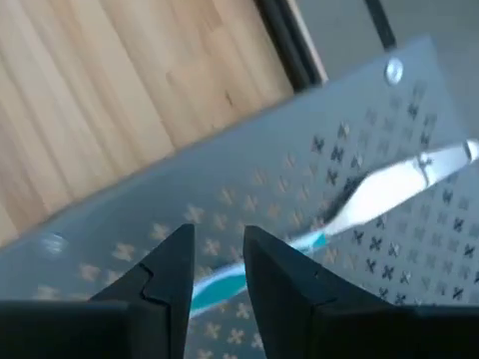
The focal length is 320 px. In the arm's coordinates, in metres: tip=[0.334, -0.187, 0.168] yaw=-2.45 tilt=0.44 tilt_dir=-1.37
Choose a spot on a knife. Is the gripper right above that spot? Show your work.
Knife: at (347, 215)
Where the gripper would land: (207, 227)
Gap right in the picture ≈ 0.066 m
Gap up in the picture ≈ 0.003 m
Picture right, in the arm's axes = (cos(yaw), sin(yaw)) = (cos(-2.45), sin(-2.45)) = (-0.770, -0.638)
Picture up, in the arm's axes = (-sin(yaw), cos(yaw)) = (0.638, -0.770)
Move = gap right × picture right + gap up × picture up = 0.066 × (-0.770, -0.638) + 0.003 × (0.638, -0.770) = (-0.049, -0.044) m
New position = tip + move = (0.334, -0.187) + (-0.049, -0.044) = (0.285, -0.231) m
Distance to move = √((-0.049)² + (-0.044)²) = 0.066 m
Lined up (within 0.02 m)? 0.066 ≥ 0.02, so no
